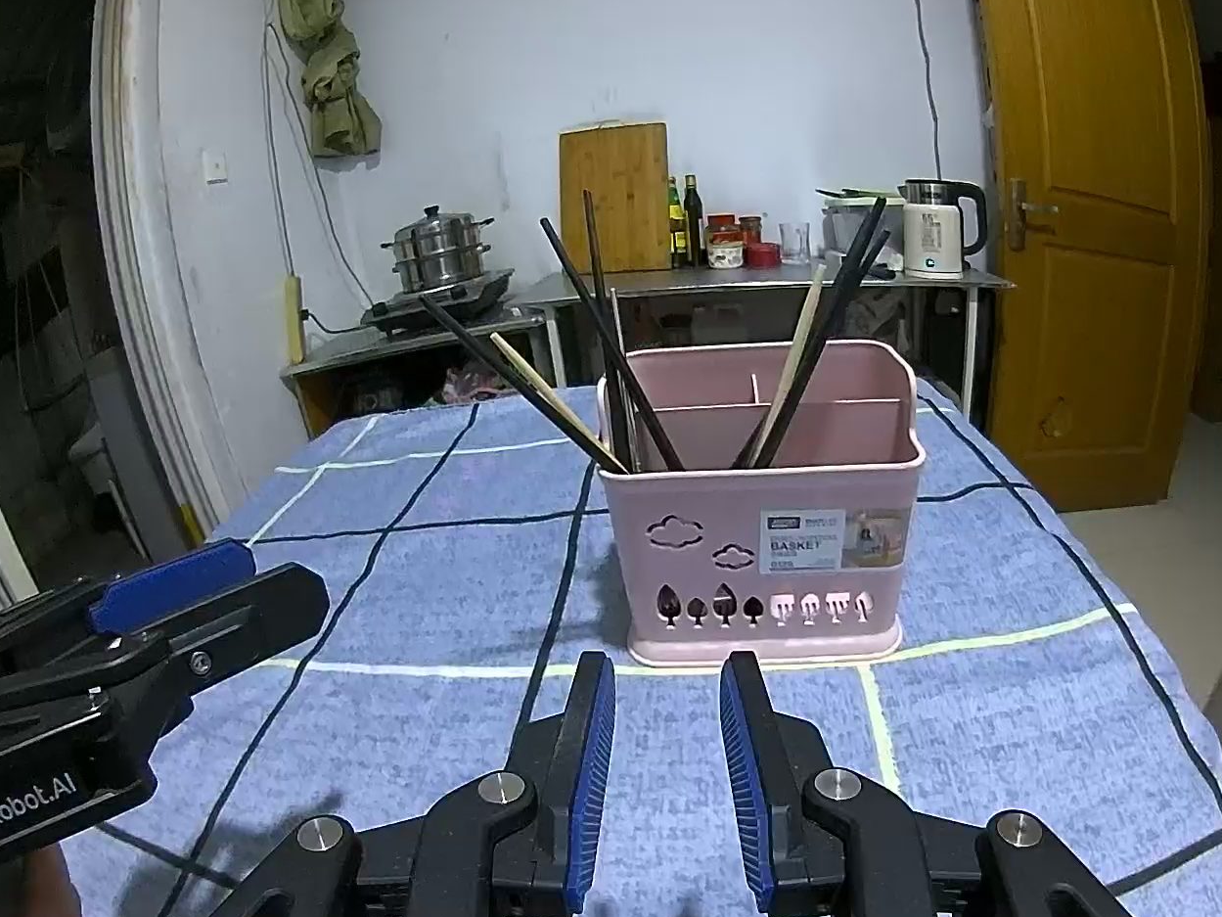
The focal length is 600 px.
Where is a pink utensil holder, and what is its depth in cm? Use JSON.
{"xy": [799, 547], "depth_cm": 26.9}
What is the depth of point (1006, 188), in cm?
113.9
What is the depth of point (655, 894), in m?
0.198
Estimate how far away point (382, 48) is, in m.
1.278
